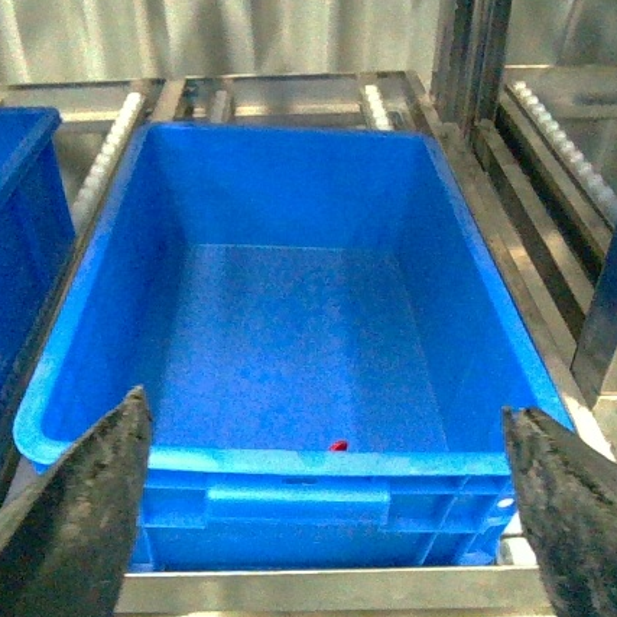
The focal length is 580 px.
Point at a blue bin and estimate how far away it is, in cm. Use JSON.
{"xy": [301, 295], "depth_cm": 71.0}
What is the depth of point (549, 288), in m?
0.769
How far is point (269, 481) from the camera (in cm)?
33.8
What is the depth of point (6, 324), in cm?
57.2
